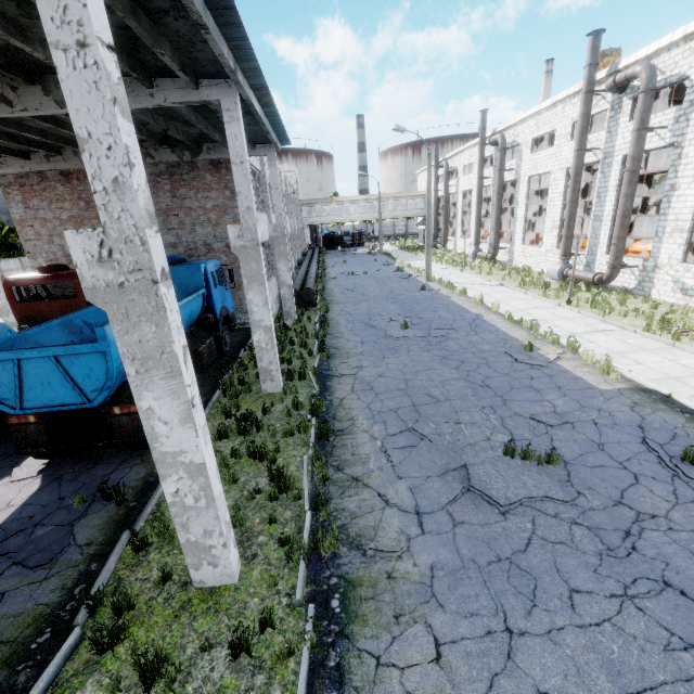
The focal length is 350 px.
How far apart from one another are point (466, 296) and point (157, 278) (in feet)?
63.8

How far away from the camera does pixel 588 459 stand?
686 cm

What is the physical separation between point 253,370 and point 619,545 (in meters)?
10.5

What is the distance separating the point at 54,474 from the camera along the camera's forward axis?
301 inches

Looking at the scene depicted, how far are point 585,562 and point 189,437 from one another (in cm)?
565

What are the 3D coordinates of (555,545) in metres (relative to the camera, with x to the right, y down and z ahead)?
(3.11, 2.97, 5.17)

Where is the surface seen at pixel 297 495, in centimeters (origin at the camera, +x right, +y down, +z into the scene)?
(-90, 271, 636)

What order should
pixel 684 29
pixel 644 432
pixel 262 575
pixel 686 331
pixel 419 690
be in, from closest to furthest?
pixel 419 690 < pixel 262 575 < pixel 644 432 < pixel 686 331 < pixel 684 29

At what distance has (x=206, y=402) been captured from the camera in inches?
405

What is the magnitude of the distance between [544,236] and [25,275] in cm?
2976

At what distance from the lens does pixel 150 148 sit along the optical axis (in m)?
14.2

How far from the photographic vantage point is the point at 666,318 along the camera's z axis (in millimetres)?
13219

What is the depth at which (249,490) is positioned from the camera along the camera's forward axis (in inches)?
251

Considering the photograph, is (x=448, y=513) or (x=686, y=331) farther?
(x=686, y=331)

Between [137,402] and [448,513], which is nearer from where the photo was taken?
[137,402]

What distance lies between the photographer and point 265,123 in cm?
1067

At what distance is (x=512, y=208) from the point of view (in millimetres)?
49906

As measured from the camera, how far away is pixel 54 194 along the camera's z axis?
50.0 feet

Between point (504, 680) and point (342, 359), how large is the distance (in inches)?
382

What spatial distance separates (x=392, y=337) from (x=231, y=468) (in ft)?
30.4

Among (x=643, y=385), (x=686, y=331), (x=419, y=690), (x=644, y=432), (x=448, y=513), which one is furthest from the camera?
(x=686, y=331)

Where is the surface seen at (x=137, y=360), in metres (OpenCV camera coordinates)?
(-2.28, 0.15, 3.78)
